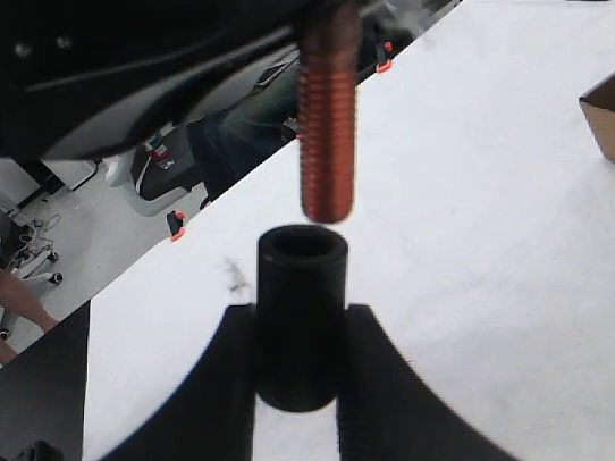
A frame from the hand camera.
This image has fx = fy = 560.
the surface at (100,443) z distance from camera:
45.8 cm
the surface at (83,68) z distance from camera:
10.1 cm
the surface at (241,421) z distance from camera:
7.6 cm
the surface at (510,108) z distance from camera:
47.3 cm
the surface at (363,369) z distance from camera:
9.1 cm
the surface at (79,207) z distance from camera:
368.6 cm
